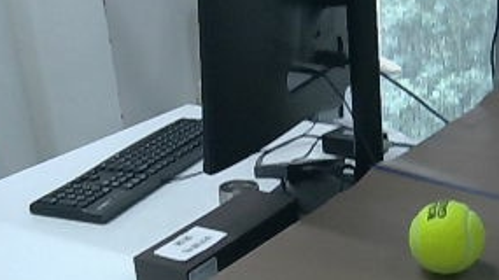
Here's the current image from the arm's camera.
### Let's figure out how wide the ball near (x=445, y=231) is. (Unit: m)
0.068

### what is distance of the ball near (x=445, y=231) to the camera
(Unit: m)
0.736

